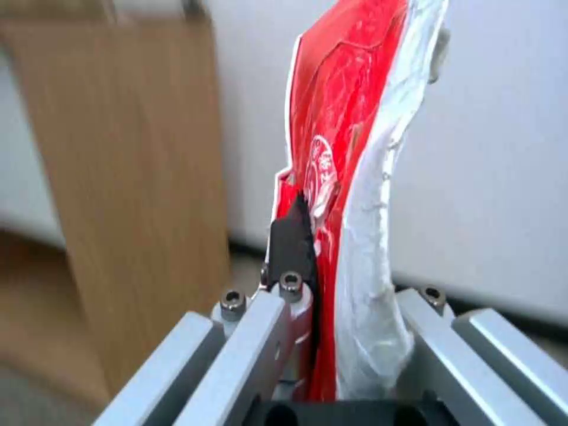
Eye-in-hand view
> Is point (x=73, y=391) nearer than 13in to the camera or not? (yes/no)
no
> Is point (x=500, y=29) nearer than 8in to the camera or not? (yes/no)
no
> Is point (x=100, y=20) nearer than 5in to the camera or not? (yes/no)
no
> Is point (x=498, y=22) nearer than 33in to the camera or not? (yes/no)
yes
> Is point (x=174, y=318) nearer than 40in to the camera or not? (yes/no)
yes
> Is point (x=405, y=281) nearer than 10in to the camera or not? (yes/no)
no
